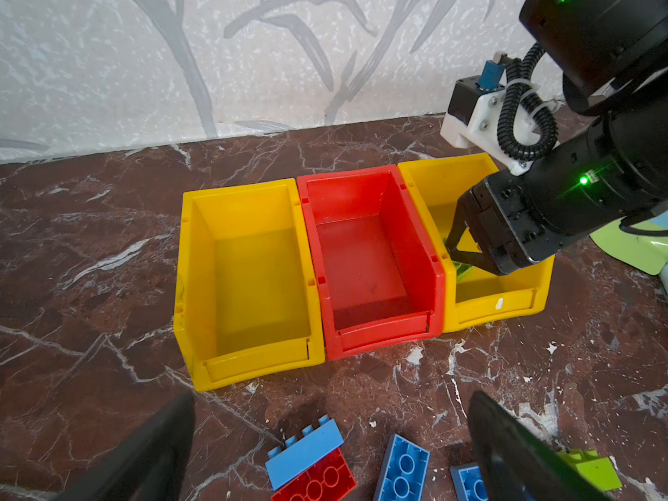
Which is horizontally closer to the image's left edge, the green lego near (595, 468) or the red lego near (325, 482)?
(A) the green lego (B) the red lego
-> B
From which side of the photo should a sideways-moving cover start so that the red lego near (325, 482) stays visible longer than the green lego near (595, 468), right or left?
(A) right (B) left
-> A
